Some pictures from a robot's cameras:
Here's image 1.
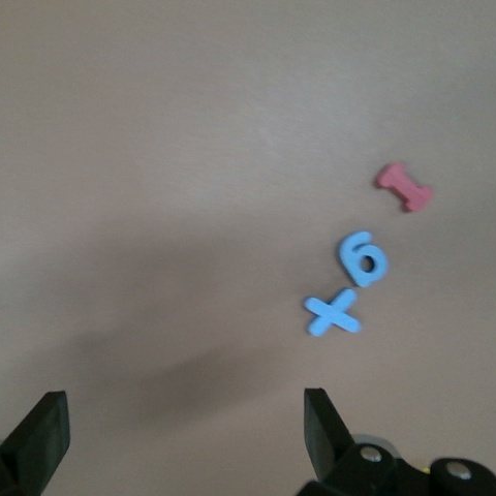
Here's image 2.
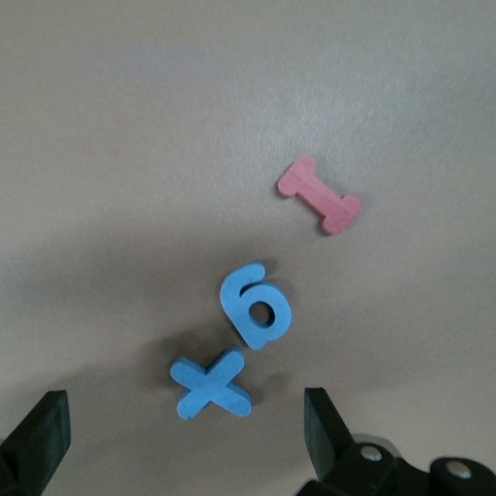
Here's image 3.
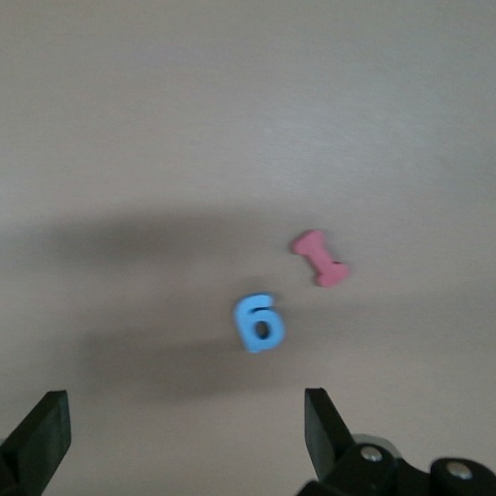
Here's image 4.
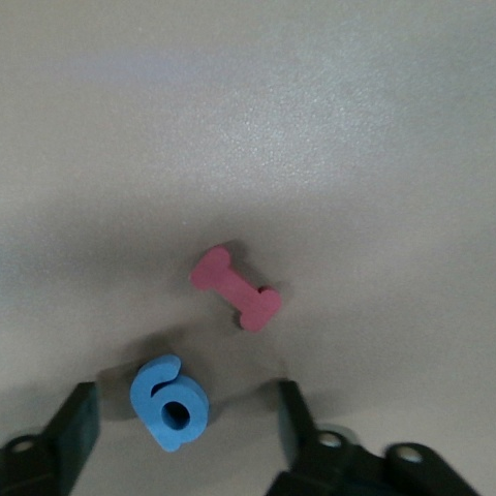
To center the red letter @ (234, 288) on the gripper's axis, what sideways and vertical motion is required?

0.018 m to the right and 0.049 m up

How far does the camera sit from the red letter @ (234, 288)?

0.140 m

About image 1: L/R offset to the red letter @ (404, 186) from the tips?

0.129 m to the right

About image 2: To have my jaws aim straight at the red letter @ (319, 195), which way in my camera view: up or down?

up

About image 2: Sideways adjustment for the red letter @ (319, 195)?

0.052 m to the right

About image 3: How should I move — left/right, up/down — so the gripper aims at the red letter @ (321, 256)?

0.071 m to the right and 0.049 m up

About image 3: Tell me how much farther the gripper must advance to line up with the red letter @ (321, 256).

0.064 m

